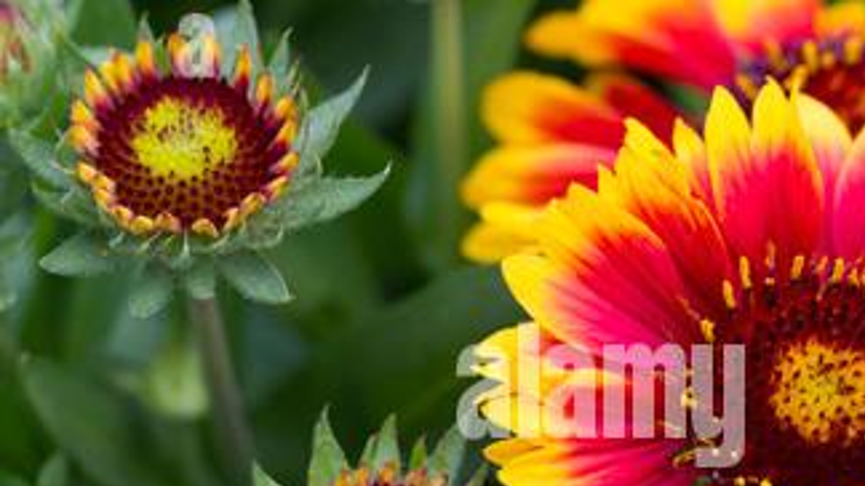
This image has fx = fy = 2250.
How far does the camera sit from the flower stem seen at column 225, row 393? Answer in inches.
10.7 inches
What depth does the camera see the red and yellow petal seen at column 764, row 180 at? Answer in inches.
10.1 inches
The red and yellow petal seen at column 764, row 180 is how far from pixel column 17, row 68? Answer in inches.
3.3 inches
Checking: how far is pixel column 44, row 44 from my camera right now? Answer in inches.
9.9 inches
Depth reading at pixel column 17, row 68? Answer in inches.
9.8 inches
